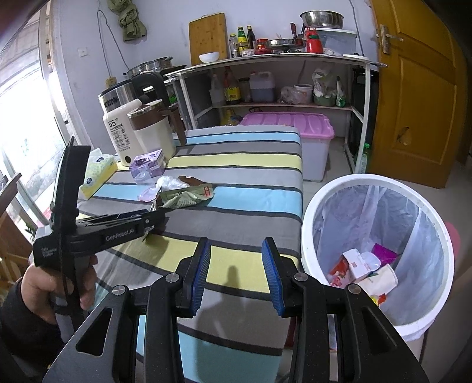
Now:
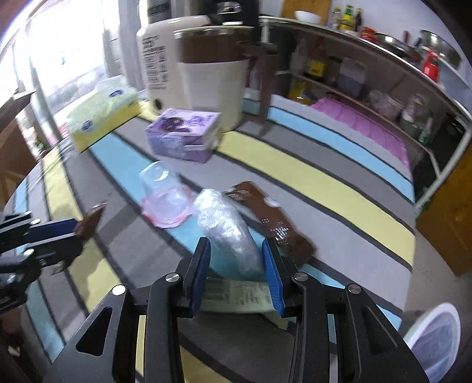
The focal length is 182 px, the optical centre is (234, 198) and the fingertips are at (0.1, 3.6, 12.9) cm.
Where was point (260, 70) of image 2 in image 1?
[172, 121]
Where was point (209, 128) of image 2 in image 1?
[159, 156]
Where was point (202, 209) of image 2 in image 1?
[163, 182]
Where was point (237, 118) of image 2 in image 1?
[173, 150]
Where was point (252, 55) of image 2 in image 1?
[167, 114]
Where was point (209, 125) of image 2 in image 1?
[158, 155]
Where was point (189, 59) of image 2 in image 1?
[138, 127]
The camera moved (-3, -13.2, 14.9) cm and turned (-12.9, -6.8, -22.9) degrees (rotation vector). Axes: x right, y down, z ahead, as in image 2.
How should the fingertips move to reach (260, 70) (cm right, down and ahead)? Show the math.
In image 1: (172, 121)
Lens distortion: too large to triangulate
Depth: about 14.7 cm
Right of the camera: about 2.5 cm
Down from the camera: about -12.7 cm
From the fingertips = (right, down, depth) - fingertips = (2.5, -12.7, 14.7) - (0.1, 3.6, 12.9) = (2.4, -16.3, 1.8) cm
If I closed now, would that point be between the fingertips? no
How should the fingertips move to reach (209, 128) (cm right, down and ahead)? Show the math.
In image 1: (159, 156)
Lens distortion: too large to triangulate
Depth: about 16.9 cm
Right of the camera: about -2.5 cm
Down from the camera: about -6.9 cm
From the fingertips = (right, down, depth) - fingertips = (-2.5, -6.9, 16.9) - (0.1, 3.6, 12.9) = (-2.6, -10.5, 4.0) cm
If I closed now, would that point be between the fingertips? no
